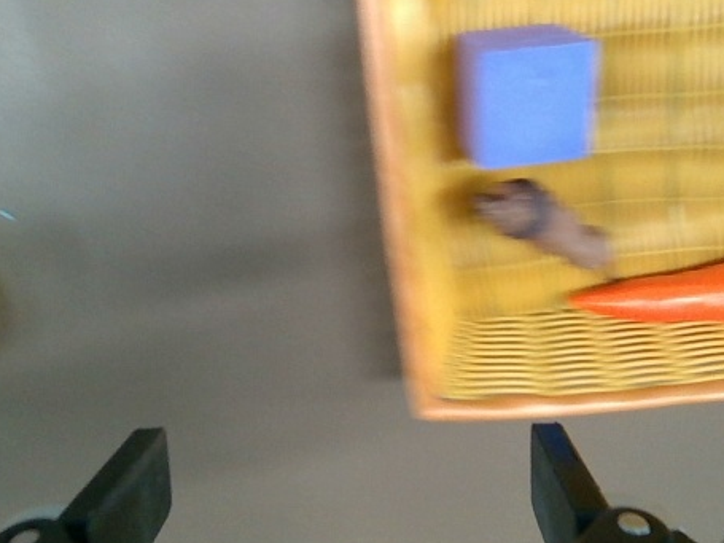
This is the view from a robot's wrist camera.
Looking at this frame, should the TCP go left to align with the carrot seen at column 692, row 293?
No.

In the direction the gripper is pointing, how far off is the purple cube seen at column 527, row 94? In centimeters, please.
Roughly 15.8 centimeters ahead of the tips.

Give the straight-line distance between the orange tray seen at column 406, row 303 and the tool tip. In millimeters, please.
Looks like 176 millimeters.

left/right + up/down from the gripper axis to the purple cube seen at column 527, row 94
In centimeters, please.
Aligning the claw with the purple cube seen at column 527, row 94 in the gripper's frame takes 8.0 centimeters right and 10.0 centimeters up.

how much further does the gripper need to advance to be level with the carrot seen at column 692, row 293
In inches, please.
Something like 8.7 inches.

